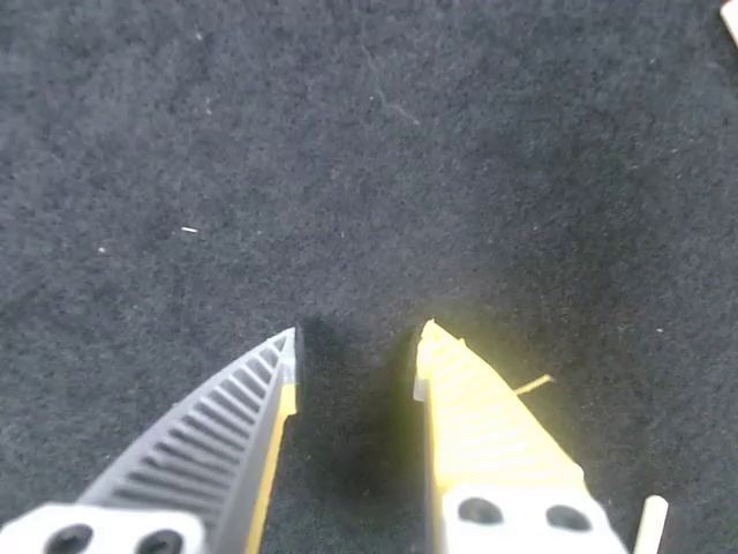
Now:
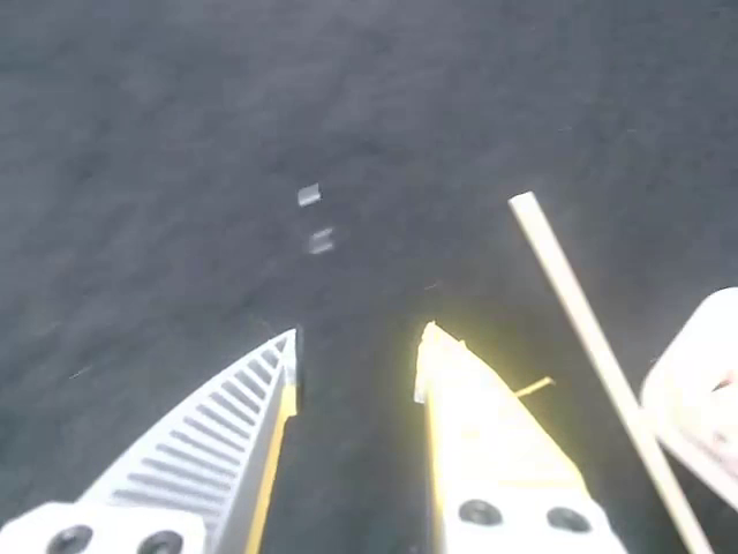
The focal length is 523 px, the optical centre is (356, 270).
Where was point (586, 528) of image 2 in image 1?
on the gripper
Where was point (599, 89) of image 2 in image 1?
out of view
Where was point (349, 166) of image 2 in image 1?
out of view
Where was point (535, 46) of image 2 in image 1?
out of view
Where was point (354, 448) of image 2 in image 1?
[531, 211]
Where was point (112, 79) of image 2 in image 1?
out of view
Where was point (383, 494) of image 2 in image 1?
[549, 288]
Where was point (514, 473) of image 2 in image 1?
on the gripper
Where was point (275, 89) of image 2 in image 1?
out of view
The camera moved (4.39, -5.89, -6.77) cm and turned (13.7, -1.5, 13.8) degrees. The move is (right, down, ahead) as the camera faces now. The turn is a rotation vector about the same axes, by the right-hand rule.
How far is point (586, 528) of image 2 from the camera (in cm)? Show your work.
In image 1: it moves with the camera, so can't triangulate
Estimated depth ≈ 7.2 cm
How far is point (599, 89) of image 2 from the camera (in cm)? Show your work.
In image 1: out of view, so can't triangulate
Estimated depth ≈ 20.8 cm
